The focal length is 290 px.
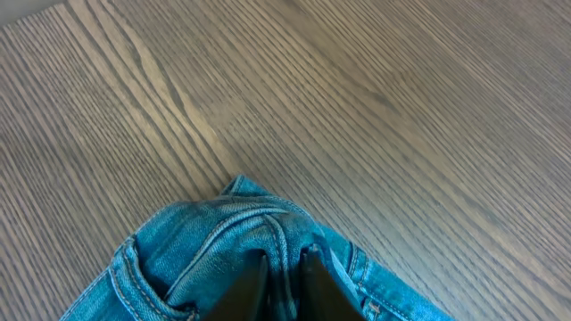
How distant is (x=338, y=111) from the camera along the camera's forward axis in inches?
8.40

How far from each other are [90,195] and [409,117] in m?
0.224

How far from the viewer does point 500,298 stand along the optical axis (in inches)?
7.19

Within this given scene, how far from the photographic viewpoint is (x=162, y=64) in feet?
0.689

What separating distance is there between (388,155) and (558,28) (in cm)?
22.2

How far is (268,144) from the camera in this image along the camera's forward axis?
0.199 m

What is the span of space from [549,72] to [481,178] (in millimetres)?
130

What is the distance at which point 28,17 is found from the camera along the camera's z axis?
8.31 inches

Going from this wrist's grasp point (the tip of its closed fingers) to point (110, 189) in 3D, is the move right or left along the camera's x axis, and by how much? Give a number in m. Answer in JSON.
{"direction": "left", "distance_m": 0.108}

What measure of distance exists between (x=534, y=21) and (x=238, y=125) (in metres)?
0.291

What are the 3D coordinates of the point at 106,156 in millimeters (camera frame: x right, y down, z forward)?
(-115, -3, 185)

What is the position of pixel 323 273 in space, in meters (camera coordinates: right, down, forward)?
(0.010, 0.029, 0.075)

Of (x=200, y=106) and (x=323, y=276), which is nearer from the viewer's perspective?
(x=323, y=276)

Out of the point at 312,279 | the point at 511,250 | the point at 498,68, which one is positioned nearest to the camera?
the point at 312,279

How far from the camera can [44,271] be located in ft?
0.526

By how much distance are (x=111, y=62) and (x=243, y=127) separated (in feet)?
0.351

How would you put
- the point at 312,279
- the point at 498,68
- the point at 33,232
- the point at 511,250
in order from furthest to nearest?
the point at 498,68 > the point at 511,250 > the point at 33,232 > the point at 312,279

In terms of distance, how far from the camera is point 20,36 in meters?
0.206

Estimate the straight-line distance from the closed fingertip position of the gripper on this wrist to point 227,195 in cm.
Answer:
8.9

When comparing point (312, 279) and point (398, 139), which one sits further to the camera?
point (398, 139)

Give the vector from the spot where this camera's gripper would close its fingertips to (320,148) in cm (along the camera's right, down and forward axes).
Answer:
(2.5, -4.3, 10.7)

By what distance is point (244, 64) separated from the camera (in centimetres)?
21.7

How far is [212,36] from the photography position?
223mm

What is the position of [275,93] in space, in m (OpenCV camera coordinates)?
(-0.008, -0.050, 0.212)

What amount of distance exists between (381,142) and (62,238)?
212 mm

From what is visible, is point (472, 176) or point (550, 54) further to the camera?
point (550, 54)

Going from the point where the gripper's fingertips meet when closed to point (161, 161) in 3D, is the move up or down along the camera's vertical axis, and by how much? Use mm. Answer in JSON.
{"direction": "up", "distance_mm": 33}
